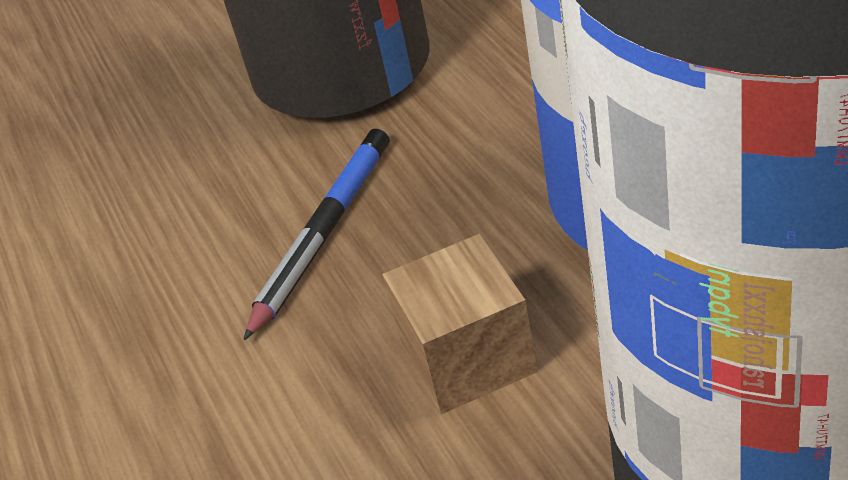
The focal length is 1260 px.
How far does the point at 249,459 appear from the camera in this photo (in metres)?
0.33

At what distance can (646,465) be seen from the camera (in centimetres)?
24.6

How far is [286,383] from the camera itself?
34.1 centimetres

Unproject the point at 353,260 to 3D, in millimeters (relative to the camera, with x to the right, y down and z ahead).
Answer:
(-21, 6, 371)

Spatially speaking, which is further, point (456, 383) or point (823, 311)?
point (456, 383)

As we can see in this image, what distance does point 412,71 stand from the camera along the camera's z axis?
41.8cm

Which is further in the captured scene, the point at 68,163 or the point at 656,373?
the point at 68,163

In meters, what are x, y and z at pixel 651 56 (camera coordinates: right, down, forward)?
(0.031, -0.025, 0.172)

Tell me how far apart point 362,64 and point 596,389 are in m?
0.14

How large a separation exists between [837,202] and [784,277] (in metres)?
0.02

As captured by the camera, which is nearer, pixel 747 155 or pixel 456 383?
pixel 747 155

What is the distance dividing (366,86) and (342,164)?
2.7cm

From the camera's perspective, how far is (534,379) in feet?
1.07

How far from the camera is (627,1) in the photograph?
0.556 feet

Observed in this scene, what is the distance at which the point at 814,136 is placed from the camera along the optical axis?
0.552 ft

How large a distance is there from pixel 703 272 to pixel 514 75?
0.24 meters

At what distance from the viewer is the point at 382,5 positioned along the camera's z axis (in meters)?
0.39
